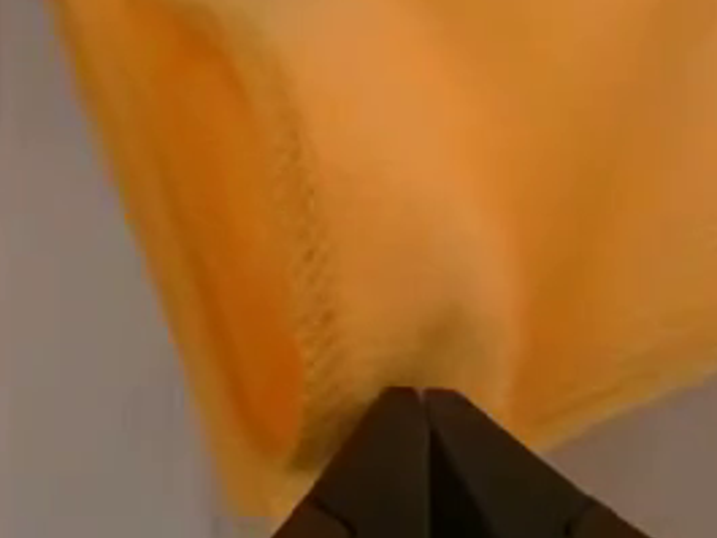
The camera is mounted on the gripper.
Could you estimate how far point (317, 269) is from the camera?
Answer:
103 mm.
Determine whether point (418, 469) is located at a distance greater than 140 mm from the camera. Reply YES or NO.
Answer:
NO.
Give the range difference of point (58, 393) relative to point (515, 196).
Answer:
32 mm.
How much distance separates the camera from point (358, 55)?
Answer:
113 mm.
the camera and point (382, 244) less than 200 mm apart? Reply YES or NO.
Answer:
YES.
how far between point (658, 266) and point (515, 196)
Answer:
20 mm.
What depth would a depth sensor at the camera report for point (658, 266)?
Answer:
109 mm.
